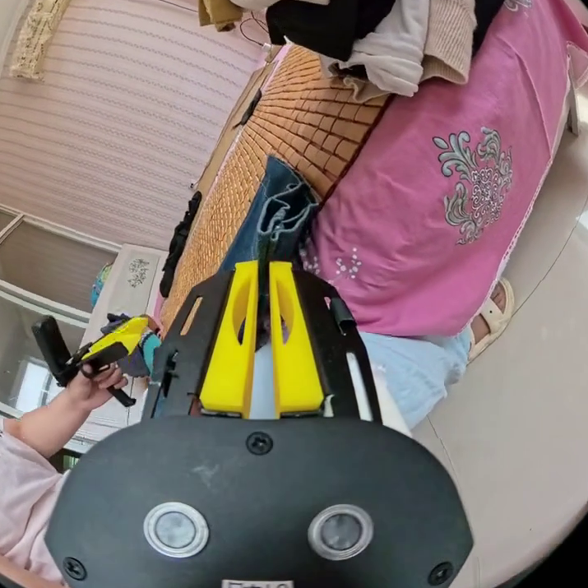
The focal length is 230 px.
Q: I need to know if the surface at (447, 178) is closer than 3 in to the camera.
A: No
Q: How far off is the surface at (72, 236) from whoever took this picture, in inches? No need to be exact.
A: 64
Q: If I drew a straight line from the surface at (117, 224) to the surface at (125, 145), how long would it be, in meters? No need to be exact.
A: 0.81
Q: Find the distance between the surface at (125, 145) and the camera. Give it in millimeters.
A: 1337
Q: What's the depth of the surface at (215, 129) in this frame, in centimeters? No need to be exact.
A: 151
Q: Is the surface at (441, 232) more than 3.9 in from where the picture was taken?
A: Yes
